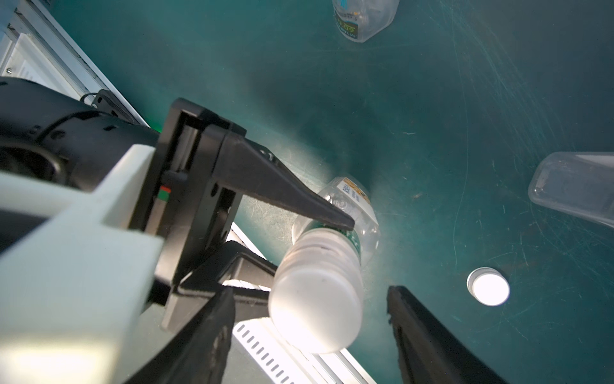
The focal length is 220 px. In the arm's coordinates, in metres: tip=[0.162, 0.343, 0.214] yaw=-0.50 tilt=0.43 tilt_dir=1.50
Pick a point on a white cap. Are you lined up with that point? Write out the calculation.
White cap: at (316, 308)
Where the gripper would land: (308, 302)
Error right in the image ≈ 0.004 m
Error up in the image ≈ 0.002 m
Image right, in the arm's axes = (cos(yaw), sin(yaw)) = (cos(-0.50), sin(-0.50)) = (0.878, -0.479)
Image up, in the arm's axes = (-sin(yaw), cos(yaw)) = (0.479, 0.878)
Move = error right × image right + error up × image up = 0.004 × (0.878, -0.479) + 0.002 × (0.479, 0.878) = (0.004, 0.000) m
Goal = tip + move = (0.162, 0.343) + (0.004, 0.000) = (0.166, 0.343) m
Length of the move = √(0.004² + 0.000²) = 0.004 m
Lined up (within 0.02 m)? 0.004 < 0.02, so yes
